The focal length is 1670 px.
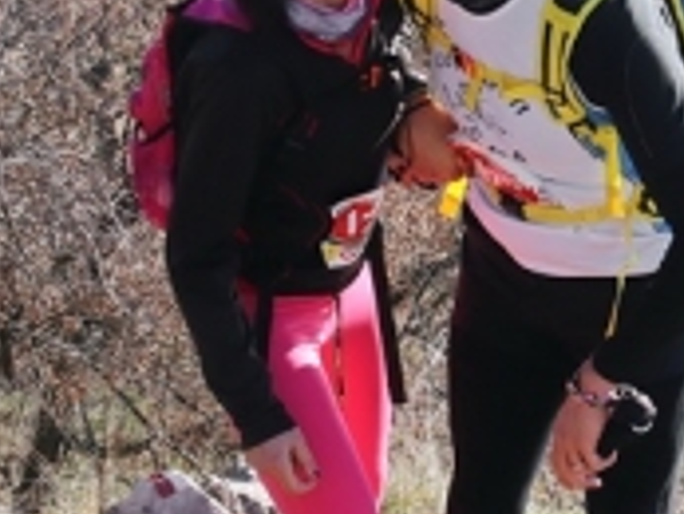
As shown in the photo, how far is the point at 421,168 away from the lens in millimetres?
2287

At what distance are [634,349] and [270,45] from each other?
579 millimetres

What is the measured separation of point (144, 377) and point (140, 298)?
36 cm

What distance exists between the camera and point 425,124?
227 centimetres

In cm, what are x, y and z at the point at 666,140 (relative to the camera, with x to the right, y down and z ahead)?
(37, -13, 190)

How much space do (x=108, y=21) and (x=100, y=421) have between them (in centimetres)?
233

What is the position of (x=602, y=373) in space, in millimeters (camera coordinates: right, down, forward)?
(326, 147, 2081)

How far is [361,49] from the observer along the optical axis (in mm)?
2179

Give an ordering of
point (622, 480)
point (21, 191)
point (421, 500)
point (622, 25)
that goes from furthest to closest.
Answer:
1. point (21, 191)
2. point (421, 500)
3. point (622, 480)
4. point (622, 25)

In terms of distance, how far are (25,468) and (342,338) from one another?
5.01 m

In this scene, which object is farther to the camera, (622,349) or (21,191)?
(21,191)

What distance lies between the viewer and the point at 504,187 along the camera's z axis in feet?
7.10

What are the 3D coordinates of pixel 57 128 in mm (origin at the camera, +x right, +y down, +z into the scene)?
(-1338, -616, 8403)

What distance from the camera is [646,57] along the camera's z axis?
6.21 ft

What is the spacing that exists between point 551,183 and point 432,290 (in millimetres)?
8182

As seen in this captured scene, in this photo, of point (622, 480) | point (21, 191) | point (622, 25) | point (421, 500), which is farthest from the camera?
point (21, 191)

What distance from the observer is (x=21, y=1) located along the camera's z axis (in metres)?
8.62

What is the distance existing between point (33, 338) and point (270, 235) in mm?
5539

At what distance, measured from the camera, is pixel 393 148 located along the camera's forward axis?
2.31 meters

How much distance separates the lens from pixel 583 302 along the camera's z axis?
7.08 feet

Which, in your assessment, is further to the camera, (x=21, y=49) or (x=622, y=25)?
(x=21, y=49)

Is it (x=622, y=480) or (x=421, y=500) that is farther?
(x=421, y=500)

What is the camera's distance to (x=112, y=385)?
759 cm
